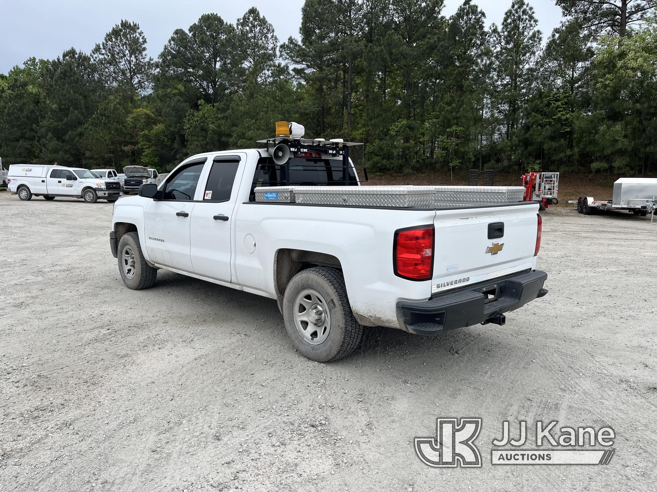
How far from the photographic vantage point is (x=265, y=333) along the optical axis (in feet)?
15.9

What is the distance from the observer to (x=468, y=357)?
13.9ft

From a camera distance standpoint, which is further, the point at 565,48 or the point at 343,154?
the point at 565,48

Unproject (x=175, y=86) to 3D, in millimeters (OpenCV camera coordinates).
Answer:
(-15167, -15785, 44781)

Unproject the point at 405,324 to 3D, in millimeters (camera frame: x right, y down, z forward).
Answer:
(562, 576, 3314)

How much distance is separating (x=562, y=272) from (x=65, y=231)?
13181 mm

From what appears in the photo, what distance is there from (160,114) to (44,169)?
1905 cm

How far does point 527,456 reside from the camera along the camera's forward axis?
280cm

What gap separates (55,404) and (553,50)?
1245 inches

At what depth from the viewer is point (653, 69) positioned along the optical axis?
24109 millimetres

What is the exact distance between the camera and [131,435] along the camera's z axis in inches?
117

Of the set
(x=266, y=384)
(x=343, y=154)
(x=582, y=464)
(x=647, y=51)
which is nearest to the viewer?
(x=582, y=464)

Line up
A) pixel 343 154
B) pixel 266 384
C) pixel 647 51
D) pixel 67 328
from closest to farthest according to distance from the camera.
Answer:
1. pixel 266 384
2. pixel 67 328
3. pixel 343 154
4. pixel 647 51

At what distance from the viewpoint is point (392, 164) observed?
34188mm

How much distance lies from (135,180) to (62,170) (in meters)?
3.78

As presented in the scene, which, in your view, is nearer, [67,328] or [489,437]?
[489,437]

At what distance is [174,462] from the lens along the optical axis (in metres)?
2.71

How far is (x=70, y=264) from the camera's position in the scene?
8.66 metres

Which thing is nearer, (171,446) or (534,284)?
(171,446)

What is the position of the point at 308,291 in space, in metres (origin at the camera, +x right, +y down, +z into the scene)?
(-0.17, 0.41, 4.00)

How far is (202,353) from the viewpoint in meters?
4.30

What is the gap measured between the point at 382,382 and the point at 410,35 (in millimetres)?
34002

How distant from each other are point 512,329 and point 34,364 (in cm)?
476
